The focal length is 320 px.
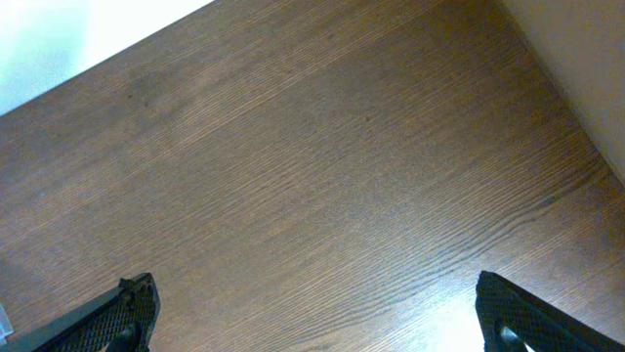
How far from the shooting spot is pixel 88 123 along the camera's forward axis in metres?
0.380

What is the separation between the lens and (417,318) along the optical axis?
34.1 cm

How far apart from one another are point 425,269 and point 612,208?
22.0 centimetres

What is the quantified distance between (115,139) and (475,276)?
44.2 centimetres

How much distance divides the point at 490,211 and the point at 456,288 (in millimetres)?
94

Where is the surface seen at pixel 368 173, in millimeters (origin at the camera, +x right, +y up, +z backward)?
(67, 1, -362)

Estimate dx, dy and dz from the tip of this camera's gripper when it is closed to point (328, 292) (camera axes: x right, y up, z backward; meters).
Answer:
(0.021, -0.094, -0.252)

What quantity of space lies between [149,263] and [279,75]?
0.866 feet

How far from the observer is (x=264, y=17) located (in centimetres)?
39.1

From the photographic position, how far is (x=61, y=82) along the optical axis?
0.385 meters

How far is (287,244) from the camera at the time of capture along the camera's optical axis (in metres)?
0.355

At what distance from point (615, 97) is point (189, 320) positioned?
19.81 inches

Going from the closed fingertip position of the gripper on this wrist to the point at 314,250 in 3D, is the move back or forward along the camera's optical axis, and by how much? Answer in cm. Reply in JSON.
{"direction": "forward", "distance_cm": 25.9}

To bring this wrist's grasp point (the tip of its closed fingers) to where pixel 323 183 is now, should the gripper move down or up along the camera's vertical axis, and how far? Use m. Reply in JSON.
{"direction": "up", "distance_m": 0.025}

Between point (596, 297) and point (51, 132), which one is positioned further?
point (51, 132)

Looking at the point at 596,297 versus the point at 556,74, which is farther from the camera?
the point at 556,74

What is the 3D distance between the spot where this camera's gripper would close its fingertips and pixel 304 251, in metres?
0.264

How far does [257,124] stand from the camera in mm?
374

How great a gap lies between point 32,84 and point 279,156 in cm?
30.1

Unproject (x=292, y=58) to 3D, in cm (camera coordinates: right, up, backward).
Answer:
(-2.1, 14.1, -38.3)

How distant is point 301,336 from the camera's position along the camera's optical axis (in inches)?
13.46

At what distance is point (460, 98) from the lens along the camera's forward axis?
37.0 cm

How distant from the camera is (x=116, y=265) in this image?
1.174 feet

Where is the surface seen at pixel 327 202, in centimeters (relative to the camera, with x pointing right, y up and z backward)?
(2.0, -3.2, -36.0)
